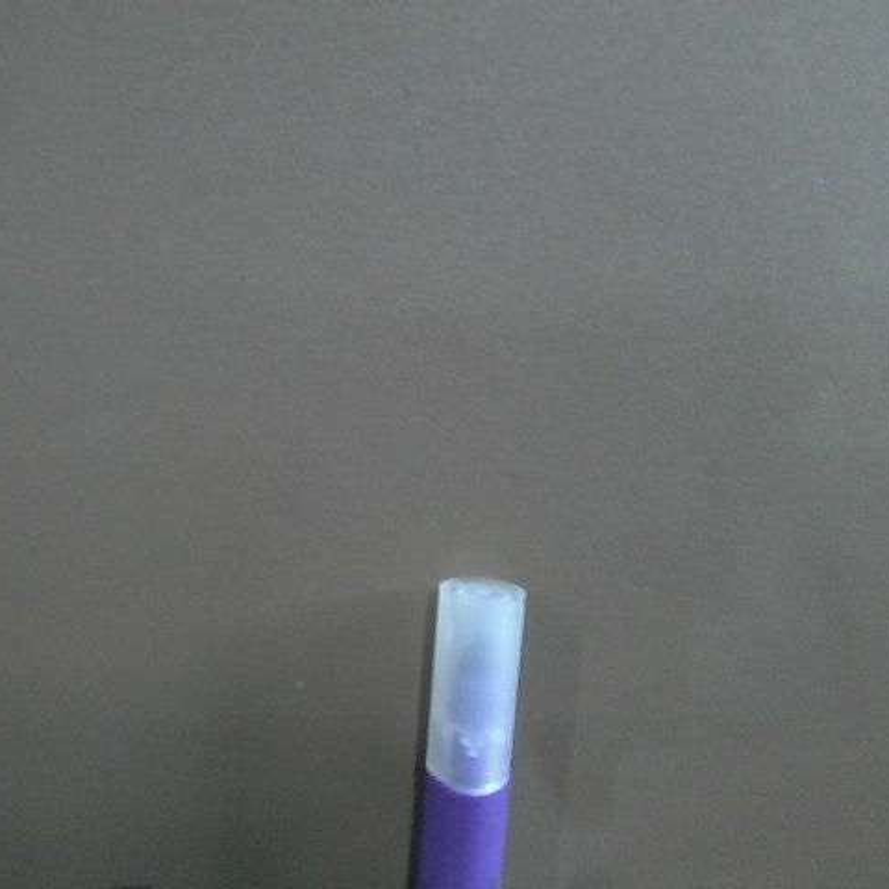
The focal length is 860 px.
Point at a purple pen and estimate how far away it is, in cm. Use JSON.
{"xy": [478, 610], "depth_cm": 15.3}
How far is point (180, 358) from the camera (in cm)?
15.7
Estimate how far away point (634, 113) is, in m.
0.151
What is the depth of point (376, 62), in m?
0.150
